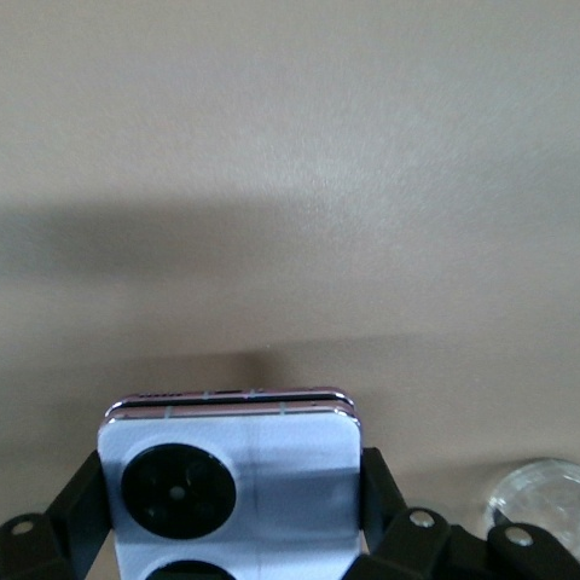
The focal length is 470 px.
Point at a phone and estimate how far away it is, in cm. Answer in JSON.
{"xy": [242, 488], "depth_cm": 13.9}
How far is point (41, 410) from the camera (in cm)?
19.7
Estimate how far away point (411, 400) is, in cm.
20.6
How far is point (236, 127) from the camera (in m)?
0.18
